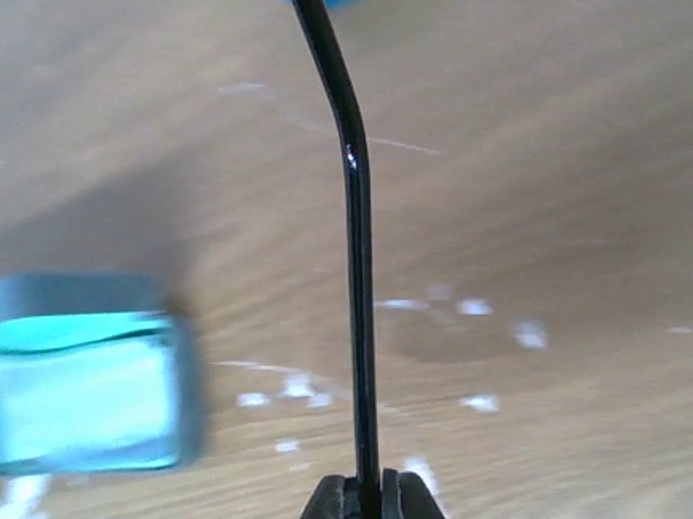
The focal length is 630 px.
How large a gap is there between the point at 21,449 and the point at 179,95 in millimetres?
208

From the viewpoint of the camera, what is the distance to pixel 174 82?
0.301m

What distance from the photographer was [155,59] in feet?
1.019

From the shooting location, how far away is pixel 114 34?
0.331 m

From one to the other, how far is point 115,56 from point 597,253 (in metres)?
0.262

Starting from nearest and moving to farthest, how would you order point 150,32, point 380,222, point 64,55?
1. point 380,222
2. point 150,32
3. point 64,55

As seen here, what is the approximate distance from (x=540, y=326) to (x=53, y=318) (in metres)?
0.173

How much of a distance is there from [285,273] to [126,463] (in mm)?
115

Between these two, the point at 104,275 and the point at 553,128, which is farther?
the point at 104,275

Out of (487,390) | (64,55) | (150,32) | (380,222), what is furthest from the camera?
(64,55)

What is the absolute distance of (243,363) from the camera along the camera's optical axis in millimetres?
263

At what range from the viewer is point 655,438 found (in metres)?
0.172

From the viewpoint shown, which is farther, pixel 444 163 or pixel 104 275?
pixel 104 275

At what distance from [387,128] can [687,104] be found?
99mm

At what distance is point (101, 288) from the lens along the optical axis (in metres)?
0.245

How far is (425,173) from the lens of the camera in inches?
8.72

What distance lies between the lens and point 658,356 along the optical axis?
173mm

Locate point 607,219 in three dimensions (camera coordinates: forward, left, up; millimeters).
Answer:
(185, -78, 12)

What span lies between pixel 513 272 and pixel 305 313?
0.085 metres

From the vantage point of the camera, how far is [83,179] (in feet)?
1.106

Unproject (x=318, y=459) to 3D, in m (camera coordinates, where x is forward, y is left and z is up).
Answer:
(0.237, 0.011, -0.077)

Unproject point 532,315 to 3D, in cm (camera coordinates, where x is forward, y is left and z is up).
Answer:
(19.5, -5.9, -1.8)

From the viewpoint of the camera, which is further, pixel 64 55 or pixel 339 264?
pixel 64 55
